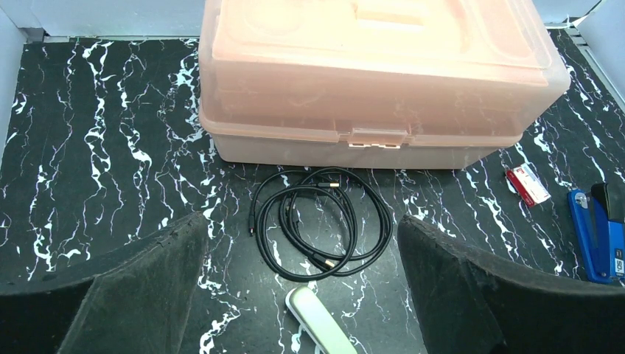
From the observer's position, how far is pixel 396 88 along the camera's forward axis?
0.333 metres

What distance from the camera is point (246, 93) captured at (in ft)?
1.076

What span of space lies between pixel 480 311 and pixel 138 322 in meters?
0.092

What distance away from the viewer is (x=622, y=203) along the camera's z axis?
1.573ft

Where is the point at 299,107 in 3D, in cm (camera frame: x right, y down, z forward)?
(-0.8, -7.9, 34.9)

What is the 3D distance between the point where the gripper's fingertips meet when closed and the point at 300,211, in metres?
0.313

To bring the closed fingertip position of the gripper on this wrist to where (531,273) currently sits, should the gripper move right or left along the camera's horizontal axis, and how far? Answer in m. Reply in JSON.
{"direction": "right", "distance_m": 0.059}

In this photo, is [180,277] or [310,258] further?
[310,258]

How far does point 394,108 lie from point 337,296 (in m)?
0.248

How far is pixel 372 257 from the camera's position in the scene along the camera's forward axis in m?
0.447

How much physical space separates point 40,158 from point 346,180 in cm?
43.5

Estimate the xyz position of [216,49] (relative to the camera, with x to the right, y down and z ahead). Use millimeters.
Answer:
(-85, -123, 297)

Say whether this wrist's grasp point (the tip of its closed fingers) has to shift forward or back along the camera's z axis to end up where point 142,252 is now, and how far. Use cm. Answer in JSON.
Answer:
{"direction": "back", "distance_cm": 5.6}

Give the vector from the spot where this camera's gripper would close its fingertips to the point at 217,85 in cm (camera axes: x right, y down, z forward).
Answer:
(-8.6, -11.3, 16.8)

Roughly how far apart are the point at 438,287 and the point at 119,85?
56.2cm

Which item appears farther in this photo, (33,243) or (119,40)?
(119,40)

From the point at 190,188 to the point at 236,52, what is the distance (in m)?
0.225

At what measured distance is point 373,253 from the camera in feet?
1.463

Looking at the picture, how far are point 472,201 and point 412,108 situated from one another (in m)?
0.239

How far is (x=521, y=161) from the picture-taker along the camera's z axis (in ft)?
1.830

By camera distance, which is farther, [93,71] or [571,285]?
[93,71]

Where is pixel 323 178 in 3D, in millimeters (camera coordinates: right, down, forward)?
(26, -2, 483)

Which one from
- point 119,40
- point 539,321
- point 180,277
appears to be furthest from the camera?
point 119,40

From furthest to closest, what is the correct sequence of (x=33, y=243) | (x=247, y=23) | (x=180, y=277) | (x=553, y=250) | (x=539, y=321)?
1. (x=553, y=250)
2. (x=33, y=243)
3. (x=247, y=23)
4. (x=180, y=277)
5. (x=539, y=321)

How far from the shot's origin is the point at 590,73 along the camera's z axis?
68.7cm

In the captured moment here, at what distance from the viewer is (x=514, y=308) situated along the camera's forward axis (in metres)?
0.066

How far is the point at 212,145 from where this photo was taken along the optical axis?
19.07 inches
